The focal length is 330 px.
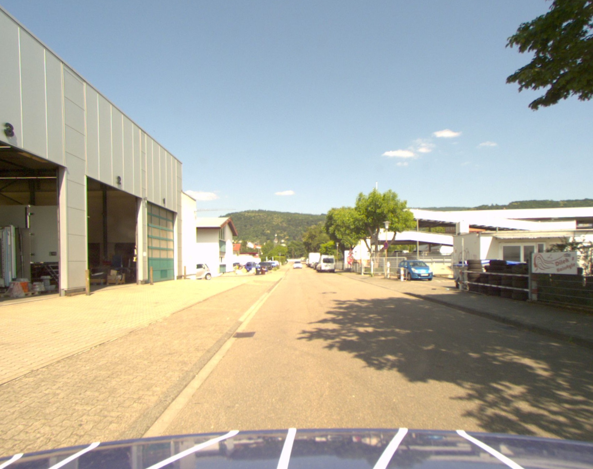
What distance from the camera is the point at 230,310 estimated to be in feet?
35.9

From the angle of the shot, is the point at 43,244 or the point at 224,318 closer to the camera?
the point at 224,318

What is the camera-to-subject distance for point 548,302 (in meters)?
10.2

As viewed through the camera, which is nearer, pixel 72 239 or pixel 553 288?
pixel 553 288

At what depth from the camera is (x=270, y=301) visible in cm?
1351

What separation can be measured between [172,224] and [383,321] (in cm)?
1833

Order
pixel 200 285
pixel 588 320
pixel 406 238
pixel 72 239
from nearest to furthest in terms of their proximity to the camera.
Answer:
pixel 588 320
pixel 72 239
pixel 200 285
pixel 406 238

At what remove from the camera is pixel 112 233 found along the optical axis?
79.3 feet

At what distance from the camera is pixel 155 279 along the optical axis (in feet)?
64.5

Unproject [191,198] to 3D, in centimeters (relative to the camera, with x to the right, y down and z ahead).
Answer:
(-831, -279, 2624)

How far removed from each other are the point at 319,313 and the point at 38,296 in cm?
1089

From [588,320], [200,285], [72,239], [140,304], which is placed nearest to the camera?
[588,320]

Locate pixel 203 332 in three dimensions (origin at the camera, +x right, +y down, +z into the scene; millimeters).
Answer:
(-2192, 2321, 7500)

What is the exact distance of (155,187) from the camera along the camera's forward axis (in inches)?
778

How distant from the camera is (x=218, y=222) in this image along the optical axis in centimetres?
3654

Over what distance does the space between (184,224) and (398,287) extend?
623 inches

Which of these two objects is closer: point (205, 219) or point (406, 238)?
point (205, 219)

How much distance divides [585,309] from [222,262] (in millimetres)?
32582

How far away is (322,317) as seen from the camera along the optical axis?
924 centimetres

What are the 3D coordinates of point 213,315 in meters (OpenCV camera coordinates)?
(-2.54, 2.48, 9.78)

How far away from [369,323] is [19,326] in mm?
8401

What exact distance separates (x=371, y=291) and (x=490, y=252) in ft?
33.3

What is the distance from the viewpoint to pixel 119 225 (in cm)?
2424
